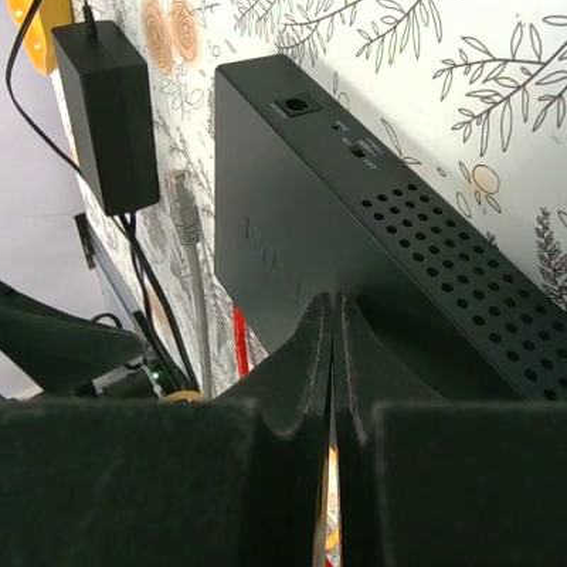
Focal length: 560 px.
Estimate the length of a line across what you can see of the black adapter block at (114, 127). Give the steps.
Actual size: about 10.8 cm
Edge pixels: (96, 36), (132, 210)
Size in pixels = sqrt((132 - 96)^2 + (210 - 36)^2) = 178 px
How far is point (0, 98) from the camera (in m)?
0.621
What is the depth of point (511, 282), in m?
0.125
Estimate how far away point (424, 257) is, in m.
0.126
